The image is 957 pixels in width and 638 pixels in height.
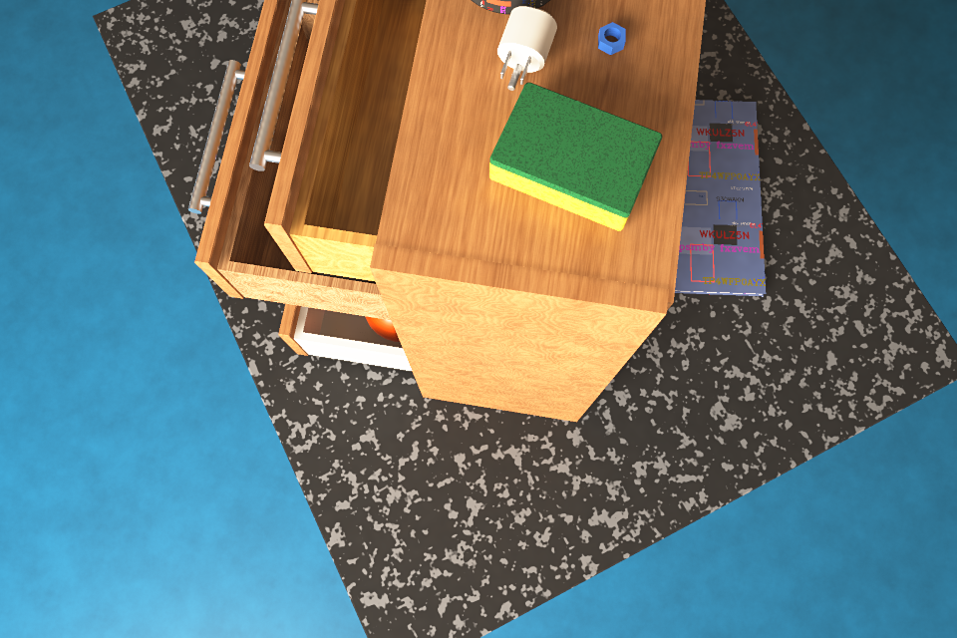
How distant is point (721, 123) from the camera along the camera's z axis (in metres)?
1.009

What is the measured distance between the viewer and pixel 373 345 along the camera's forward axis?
33.56 inches

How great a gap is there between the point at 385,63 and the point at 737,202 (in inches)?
20.26

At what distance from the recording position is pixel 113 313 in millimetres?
1699

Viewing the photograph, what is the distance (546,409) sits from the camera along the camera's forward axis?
2.863 feet

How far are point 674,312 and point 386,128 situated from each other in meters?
0.465

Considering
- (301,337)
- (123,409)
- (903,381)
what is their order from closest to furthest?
(301,337) < (903,381) < (123,409)

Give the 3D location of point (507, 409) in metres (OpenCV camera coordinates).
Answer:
(0.033, 0.101, 0.916)

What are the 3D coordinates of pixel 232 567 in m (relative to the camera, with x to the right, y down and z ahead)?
(-0.471, 0.477, 1.568)

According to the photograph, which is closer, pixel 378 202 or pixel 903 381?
pixel 378 202

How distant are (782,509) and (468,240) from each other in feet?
4.338

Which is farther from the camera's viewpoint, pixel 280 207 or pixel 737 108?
pixel 737 108

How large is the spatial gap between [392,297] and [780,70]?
1.590 meters

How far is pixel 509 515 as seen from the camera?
0.897 meters

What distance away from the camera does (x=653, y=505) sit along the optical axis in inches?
35.42

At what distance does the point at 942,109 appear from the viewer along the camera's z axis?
181.5cm

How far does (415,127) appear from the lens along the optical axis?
509 mm
